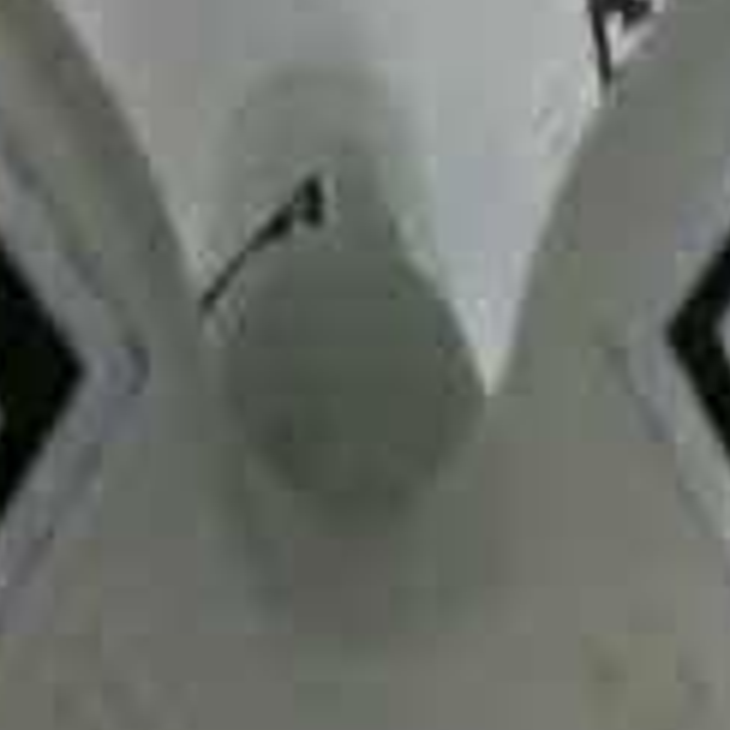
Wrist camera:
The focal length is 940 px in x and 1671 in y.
Please verify whether the lens is less than 4 inches from the surface at (356,727). Answer yes or no. Answer: yes
The surface at (188,86) — depth? Answer in a sentence. Answer: Looking through the camera, the surface at (188,86) is about 6.3 inches away.
Give me the depth of the surface at (475,86). Answer in a sentence. Answer: The image puts the surface at (475,86) at a depth of 6.5 inches.
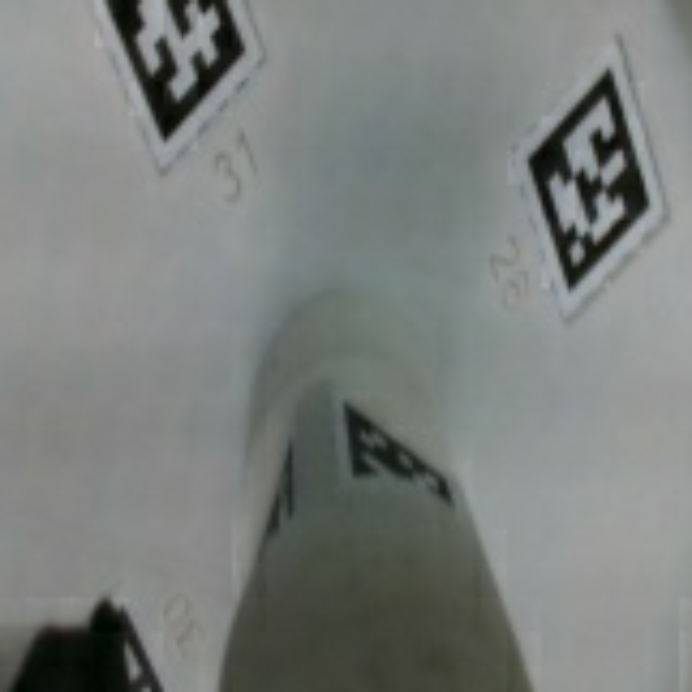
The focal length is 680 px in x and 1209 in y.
Please verify whether the lens is less than 4 inches from the surface at (53,294). Answer yes or no. Answer: no
The surface at (333,582) — depth? Answer in a sentence. Answer: Looking through the camera, the surface at (333,582) is about 2.8 inches away.
Give me the depth of the surface at (487,470). Answer in a sentence. Answer: The image puts the surface at (487,470) at a depth of 6.1 inches.
